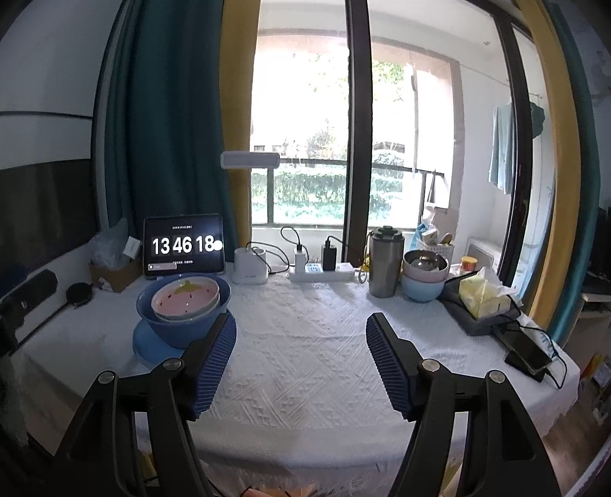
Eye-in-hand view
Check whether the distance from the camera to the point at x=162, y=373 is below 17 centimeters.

Yes

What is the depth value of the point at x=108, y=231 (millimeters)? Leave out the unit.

508

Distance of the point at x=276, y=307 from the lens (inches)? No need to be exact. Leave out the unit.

21

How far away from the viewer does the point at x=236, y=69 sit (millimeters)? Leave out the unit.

523

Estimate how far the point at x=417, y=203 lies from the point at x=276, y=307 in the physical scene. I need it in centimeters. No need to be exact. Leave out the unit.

223

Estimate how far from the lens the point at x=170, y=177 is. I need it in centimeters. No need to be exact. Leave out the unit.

63

